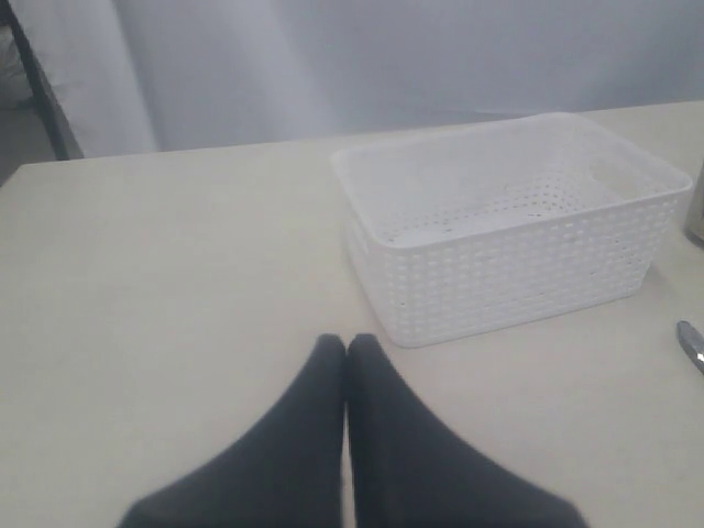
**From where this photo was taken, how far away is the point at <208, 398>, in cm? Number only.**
34.6

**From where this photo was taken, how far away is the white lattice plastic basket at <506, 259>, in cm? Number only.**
33.9

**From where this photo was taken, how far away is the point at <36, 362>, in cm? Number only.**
38.2

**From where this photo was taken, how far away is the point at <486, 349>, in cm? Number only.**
36.7

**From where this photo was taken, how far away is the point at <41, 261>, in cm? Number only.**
48.9

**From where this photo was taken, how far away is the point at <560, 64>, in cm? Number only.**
96.7

